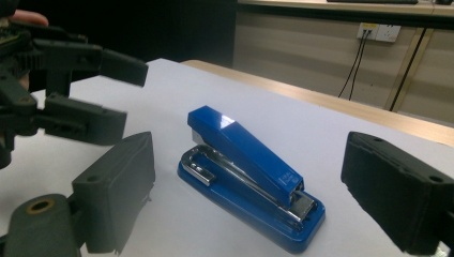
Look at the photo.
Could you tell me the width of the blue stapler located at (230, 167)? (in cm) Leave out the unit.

6.0

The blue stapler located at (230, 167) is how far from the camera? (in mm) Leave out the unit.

197

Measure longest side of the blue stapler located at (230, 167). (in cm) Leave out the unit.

12.2

